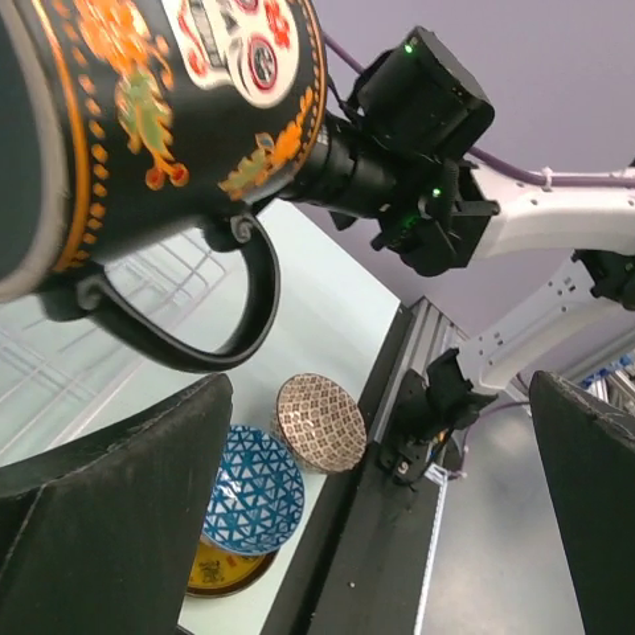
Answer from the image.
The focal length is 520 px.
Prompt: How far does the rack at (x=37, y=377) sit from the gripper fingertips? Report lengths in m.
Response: 0.429

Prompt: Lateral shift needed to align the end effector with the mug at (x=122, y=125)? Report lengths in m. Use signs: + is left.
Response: 0.056

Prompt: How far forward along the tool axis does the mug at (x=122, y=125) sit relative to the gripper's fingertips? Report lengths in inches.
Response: 1.0

